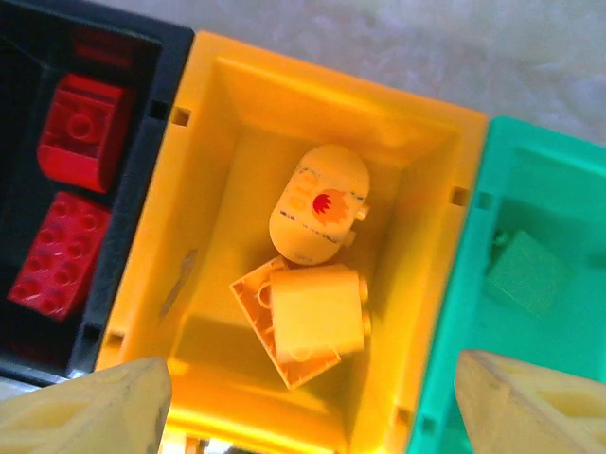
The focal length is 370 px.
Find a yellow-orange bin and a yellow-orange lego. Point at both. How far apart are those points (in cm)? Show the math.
Yellow-orange bin: at (253, 108), depth: about 18.0 cm
Yellow-orange lego: at (316, 302), depth: about 16.3 cm
Offset in the image plane: about 9.6 cm
Depth offset = 18.0 - 16.3 = 1.7 cm
Distance = sqrt(offset in the image plane^2 + depth offset^2) = sqrt(9.6^2 + 1.7^2) = 9.7 cm
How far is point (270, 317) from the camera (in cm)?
19.1
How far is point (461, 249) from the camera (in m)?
0.143
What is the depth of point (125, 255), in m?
0.140
